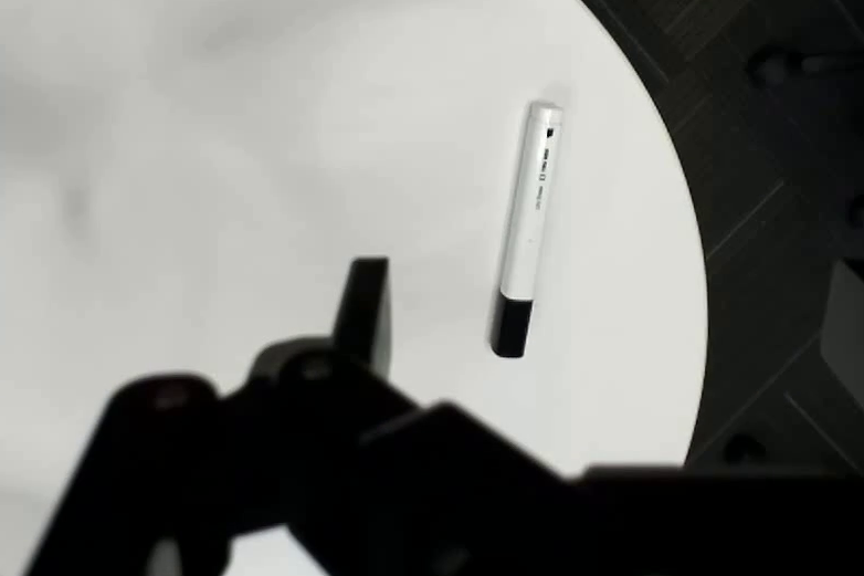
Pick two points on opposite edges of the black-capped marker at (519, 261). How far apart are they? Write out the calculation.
Real size ≈ 14.1 cm
Opposite edges: (505, 357), (545, 102)
Apparent size = √((545 − 505)² + (357 − 102)²) = 258 px
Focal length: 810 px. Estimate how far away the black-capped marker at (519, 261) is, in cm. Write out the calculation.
Distance from the camera = focal length × real size ÷ apparent size = 810 × 14.1 ÷ 258 = 44.3 cm
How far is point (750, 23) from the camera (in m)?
1.267
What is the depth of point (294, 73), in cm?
39.3
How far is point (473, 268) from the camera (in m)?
0.444
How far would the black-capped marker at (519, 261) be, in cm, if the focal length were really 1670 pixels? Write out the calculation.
Distance from the camera = focal length × real size ÷ apparent size = 1670 × 14.1 ÷ 258 = 91.3 cm
